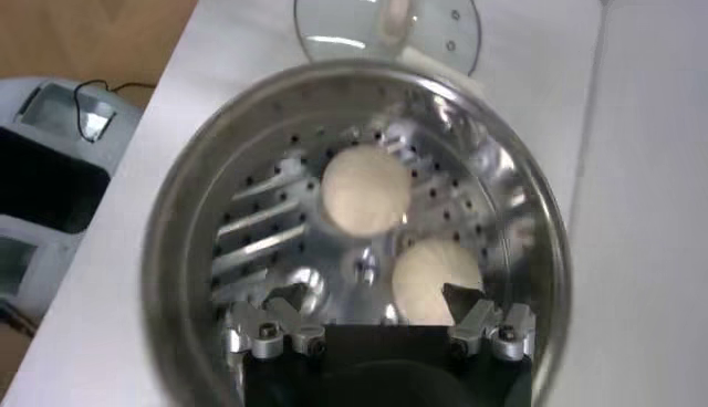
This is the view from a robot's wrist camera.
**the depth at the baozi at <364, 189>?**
I'd say 28.5 cm.

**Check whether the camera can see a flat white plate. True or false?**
False

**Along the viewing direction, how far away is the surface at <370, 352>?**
The depth is 15.0 cm.

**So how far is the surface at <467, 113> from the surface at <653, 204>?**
Around 44.9 cm, point to point.

